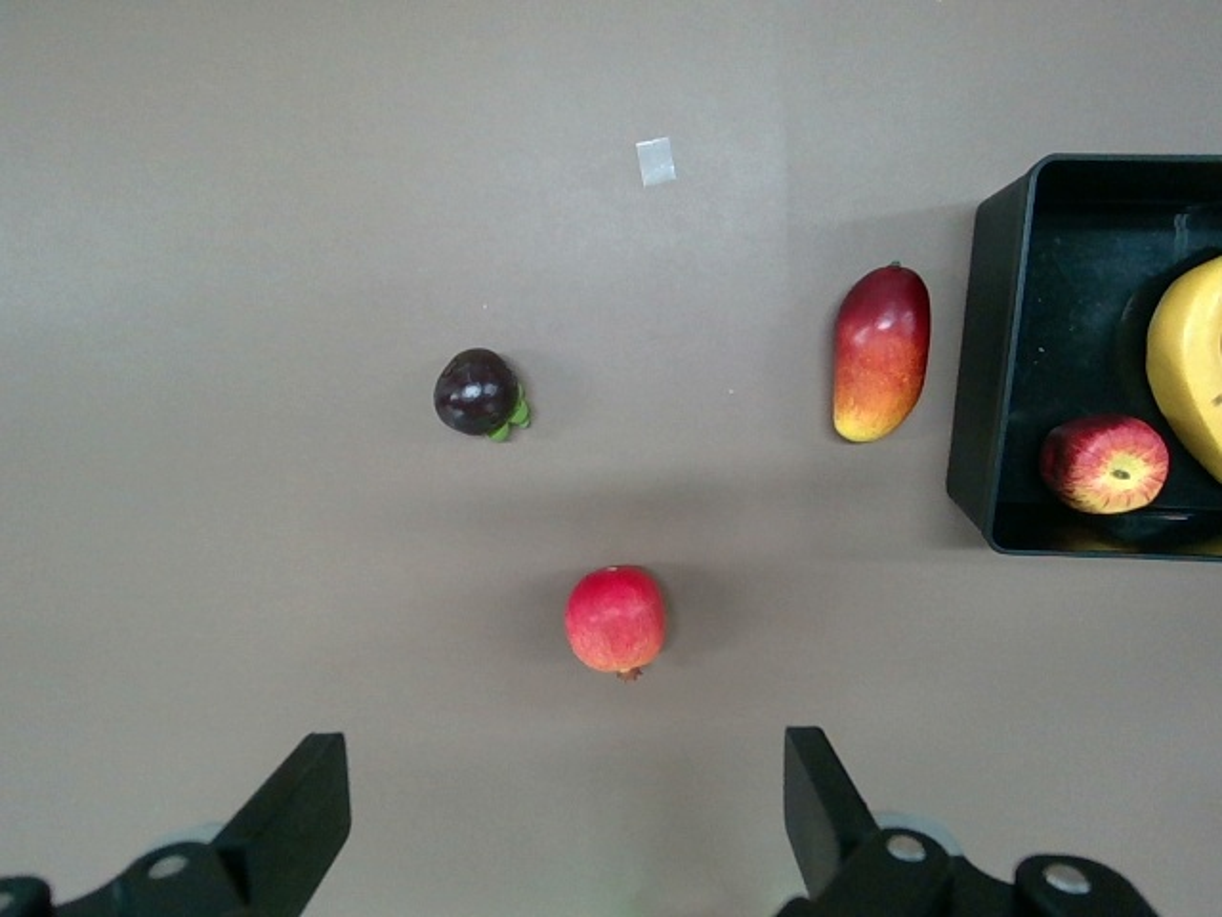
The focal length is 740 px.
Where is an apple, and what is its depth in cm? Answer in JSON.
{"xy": [1106, 465], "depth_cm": 48.6}
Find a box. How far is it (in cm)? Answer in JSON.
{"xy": [984, 344], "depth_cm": 48.8}
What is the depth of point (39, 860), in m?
0.687
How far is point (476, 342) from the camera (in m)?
0.560
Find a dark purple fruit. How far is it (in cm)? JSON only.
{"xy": [474, 392], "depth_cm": 51.3}
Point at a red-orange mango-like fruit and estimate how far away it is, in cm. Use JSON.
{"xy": [879, 352], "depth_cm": 48.8}
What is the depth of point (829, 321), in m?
0.540
